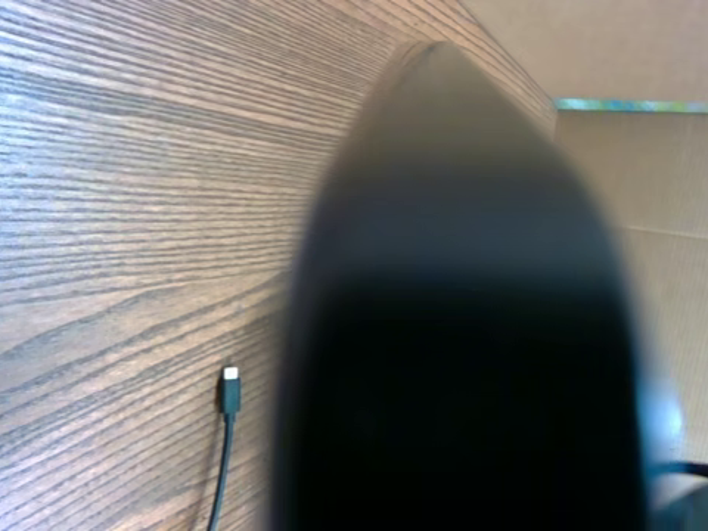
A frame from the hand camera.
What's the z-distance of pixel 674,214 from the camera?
approx. 32.4 in

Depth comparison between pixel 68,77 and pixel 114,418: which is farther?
pixel 114,418

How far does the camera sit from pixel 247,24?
approx. 10.5 in

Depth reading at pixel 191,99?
approx. 9.7 in

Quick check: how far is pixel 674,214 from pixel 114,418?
approx. 36.4 in

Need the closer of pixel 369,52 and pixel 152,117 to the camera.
pixel 152,117

